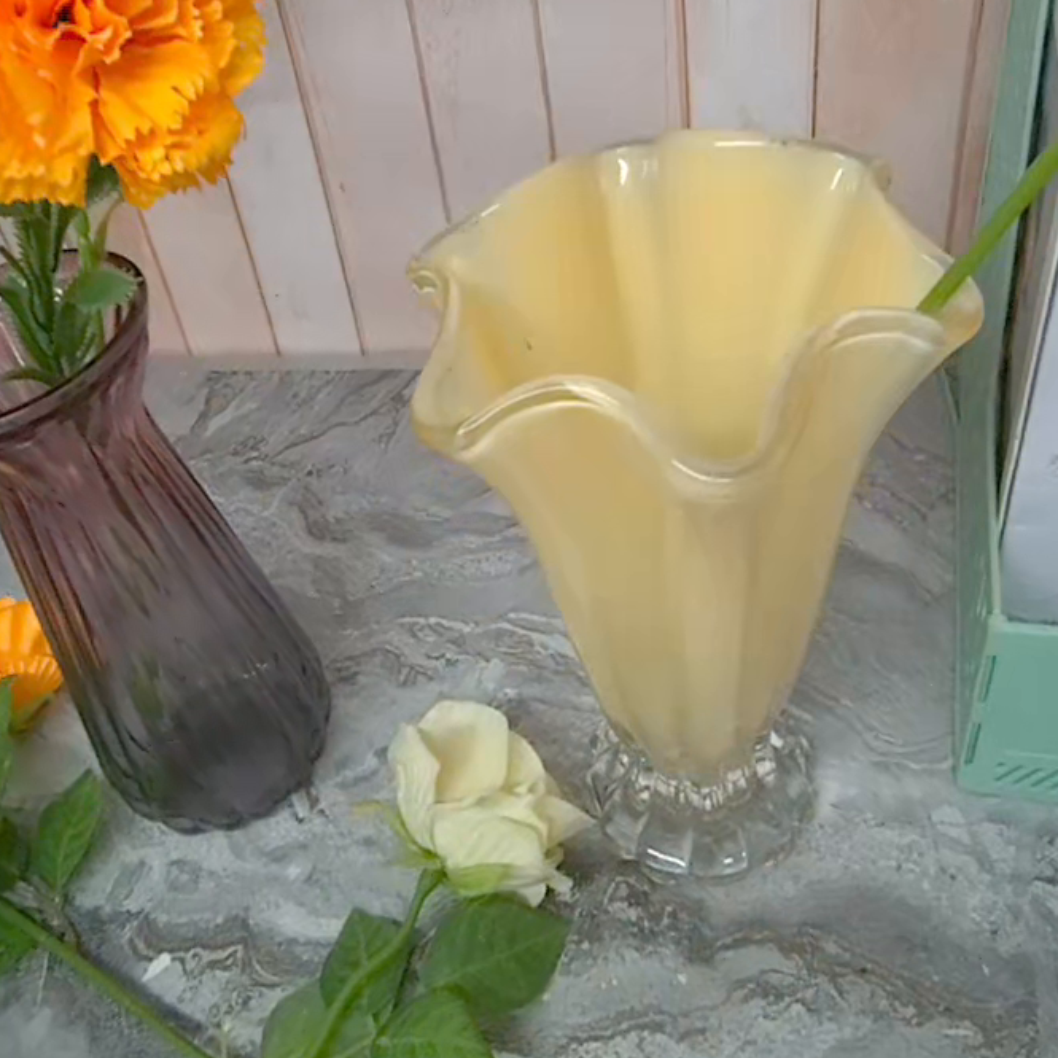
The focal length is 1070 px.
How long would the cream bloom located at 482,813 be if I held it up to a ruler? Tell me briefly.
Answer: 0.082 m, roughly.
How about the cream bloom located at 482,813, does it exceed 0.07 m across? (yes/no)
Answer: No
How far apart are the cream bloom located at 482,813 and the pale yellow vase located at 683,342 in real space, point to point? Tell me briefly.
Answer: approx 0.174 m
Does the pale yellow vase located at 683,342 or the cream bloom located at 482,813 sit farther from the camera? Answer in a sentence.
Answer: The cream bloom is the more distant one.
